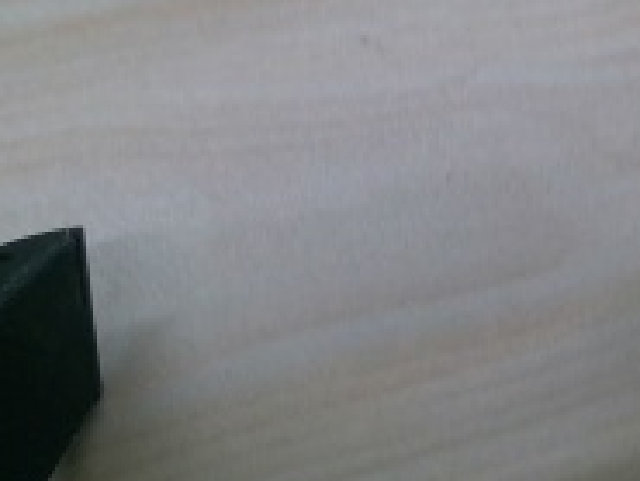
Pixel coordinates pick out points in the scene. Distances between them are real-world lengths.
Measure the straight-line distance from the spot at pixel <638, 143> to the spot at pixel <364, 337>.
2.1 inches.
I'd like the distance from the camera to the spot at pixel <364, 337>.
4.1 inches.
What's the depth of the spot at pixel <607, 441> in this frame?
3.8 inches.
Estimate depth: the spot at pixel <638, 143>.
4.4 inches.
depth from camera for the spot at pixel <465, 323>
4.1 inches.
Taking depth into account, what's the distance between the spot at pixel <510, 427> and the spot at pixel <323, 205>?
1.6 inches.
